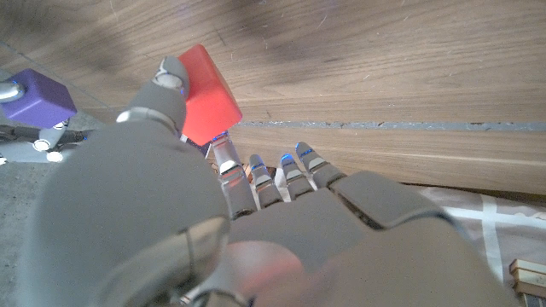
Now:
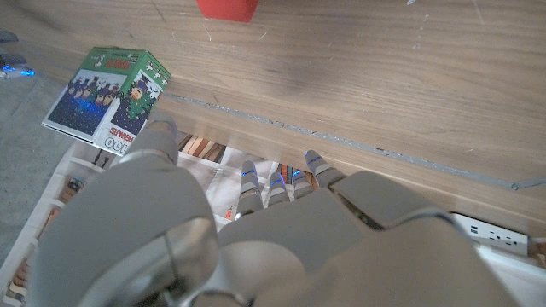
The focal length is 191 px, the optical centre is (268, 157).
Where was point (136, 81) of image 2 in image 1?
hidden
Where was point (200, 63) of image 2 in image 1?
[255, 78]
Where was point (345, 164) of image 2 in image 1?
[423, 157]
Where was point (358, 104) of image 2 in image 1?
[443, 67]
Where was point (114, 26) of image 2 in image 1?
hidden
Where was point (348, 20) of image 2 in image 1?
out of view
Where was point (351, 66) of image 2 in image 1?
[433, 18]
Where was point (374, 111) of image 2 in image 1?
[468, 70]
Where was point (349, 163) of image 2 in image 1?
[428, 154]
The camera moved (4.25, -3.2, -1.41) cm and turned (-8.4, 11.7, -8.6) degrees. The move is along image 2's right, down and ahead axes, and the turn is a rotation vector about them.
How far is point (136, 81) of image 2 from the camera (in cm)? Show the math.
Same point in image 1: hidden, so can't triangulate
Depth by eye ~ 29.2 cm
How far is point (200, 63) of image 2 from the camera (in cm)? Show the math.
Same point in image 1: (255, 78)
Lens distortion: small, but non-square pixels can throw off triangulation
Depth by eye ~ 27.9 cm
